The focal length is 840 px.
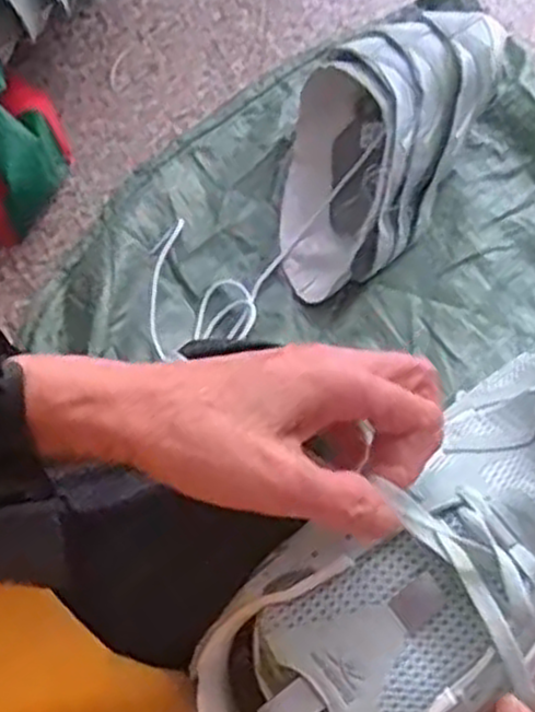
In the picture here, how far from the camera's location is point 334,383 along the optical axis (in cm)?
30.9

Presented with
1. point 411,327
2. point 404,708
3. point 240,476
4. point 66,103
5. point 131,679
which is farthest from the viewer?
point 66,103

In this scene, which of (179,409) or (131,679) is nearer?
(179,409)

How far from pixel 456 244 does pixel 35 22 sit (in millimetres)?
514

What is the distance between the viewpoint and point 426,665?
1.127 ft

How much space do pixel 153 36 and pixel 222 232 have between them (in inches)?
11.60

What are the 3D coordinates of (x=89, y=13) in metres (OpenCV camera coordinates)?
(-0.216, -0.415, 1.045)

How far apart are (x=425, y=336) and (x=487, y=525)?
526mm

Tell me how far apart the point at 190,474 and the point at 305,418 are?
0.05m

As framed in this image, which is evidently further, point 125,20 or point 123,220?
point 125,20

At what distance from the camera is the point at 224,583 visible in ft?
1.26

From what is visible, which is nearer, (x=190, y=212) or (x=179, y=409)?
(x=179, y=409)

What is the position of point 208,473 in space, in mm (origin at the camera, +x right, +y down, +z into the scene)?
(-21, 41, 294)

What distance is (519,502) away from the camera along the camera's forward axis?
363 millimetres

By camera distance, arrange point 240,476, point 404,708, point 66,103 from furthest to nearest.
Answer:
point 66,103 > point 404,708 > point 240,476

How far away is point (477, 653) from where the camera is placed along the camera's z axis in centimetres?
34.2

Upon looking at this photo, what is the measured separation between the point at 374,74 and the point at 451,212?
170 millimetres

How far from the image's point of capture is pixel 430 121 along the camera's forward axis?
0.81 m

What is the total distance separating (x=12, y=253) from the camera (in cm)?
95.0

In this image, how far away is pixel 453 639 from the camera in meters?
0.35

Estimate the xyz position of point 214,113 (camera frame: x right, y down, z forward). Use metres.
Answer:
(-0.060, -0.279, 0.984)

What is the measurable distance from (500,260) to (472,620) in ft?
2.01

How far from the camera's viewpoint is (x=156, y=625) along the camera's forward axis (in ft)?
1.22
